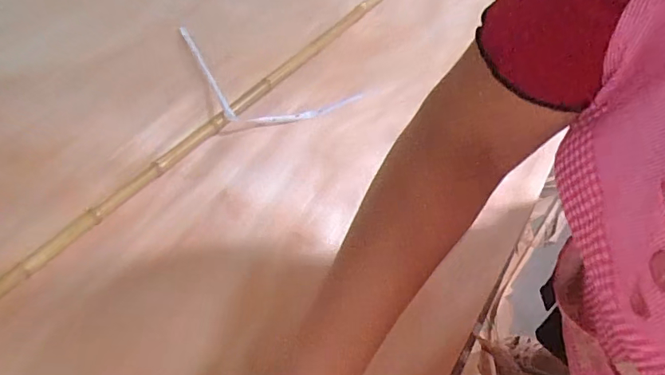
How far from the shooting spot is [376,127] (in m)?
0.60

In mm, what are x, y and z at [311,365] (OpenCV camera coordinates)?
(-15, 130, 325)

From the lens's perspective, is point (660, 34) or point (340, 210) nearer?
point (660, 34)

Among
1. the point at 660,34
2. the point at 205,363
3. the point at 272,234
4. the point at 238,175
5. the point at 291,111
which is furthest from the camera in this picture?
the point at 291,111

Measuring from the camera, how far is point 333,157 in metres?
0.57

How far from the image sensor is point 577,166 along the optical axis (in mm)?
242

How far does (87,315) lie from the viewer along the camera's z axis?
17.75 inches

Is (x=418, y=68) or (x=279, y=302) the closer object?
(x=279, y=302)

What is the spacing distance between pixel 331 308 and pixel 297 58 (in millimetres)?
442

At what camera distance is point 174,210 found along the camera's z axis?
52.7cm

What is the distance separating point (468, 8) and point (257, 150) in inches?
18.79

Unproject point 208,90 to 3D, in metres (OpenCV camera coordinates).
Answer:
(-0.184, -0.144, 0.660)

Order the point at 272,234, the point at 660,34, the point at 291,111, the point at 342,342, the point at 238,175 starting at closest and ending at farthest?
the point at 660,34, the point at 342,342, the point at 272,234, the point at 238,175, the point at 291,111

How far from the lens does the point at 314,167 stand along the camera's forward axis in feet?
1.84

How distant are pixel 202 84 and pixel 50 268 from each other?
1.081ft

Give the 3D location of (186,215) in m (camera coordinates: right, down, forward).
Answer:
(-0.172, 0.033, 0.522)

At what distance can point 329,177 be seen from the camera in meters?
0.55

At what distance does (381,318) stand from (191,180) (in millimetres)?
337

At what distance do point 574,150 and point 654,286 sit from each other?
9.7cm

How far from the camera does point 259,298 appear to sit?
448mm

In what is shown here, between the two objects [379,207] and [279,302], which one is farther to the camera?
[279,302]

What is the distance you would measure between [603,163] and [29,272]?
54.2 centimetres

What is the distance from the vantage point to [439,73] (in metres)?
0.67
